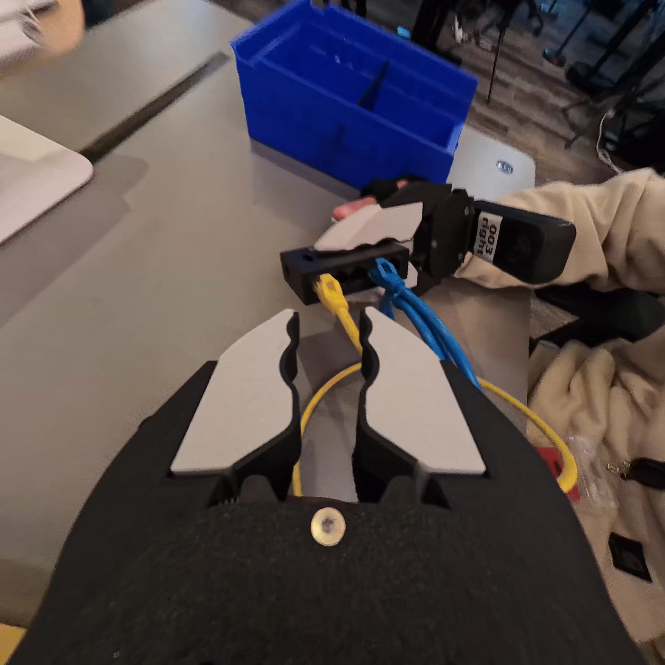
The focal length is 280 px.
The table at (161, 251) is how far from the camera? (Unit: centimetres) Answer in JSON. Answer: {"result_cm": 30.3}
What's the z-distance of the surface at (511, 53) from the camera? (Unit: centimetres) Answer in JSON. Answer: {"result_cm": 250.4}
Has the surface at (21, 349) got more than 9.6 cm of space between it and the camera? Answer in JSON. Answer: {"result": true}
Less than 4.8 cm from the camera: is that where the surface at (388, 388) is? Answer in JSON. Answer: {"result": false}
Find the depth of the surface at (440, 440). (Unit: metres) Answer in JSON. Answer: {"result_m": 0.068}
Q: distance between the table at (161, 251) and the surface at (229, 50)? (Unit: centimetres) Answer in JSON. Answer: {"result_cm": 43.6}
